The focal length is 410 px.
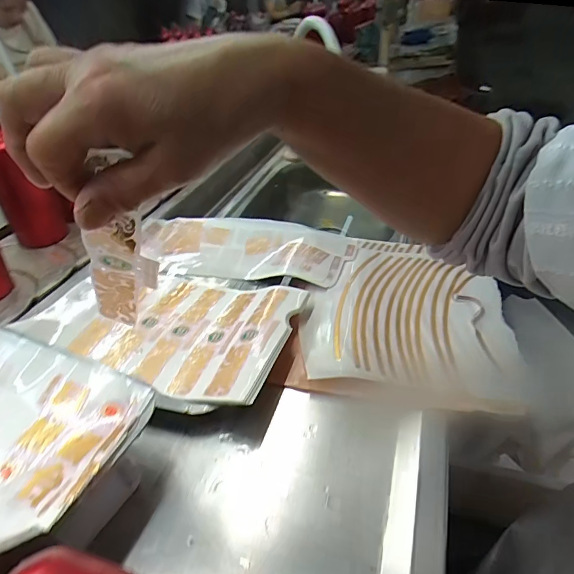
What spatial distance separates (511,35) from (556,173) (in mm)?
85

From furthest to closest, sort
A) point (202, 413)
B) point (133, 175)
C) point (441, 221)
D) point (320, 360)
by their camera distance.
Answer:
point (320, 360) → point (202, 413) → point (441, 221) → point (133, 175)

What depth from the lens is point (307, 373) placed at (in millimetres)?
436

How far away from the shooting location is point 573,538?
193 millimetres

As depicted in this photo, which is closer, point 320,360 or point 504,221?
point 504,221

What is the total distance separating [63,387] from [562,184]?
40.8 centimetres

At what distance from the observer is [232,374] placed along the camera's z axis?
0.410m

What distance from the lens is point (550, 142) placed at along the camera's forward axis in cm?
25.3

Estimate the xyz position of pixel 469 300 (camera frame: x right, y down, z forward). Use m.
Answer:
(0.222, 0.016, 0.503)

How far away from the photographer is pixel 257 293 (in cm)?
53.5

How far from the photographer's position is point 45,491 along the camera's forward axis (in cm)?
29.6

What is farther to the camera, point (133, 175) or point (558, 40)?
point (558, 40)

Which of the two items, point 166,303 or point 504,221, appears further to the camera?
point 166,303

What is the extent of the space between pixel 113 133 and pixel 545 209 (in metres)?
0.235

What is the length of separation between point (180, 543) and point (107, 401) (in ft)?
0.811

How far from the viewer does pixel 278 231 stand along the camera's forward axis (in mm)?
653

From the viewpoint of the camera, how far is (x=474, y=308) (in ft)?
1.615

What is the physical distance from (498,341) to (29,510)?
1.477ft

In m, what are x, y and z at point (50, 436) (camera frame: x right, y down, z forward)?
(-0.195, 0.123, 0.340)

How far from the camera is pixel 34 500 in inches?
11.50

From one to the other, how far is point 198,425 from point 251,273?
9.84 inches

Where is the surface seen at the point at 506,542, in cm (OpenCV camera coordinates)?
(13.5, 15.7, 25.4)

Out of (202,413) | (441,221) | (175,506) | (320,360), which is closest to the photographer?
(441,221)
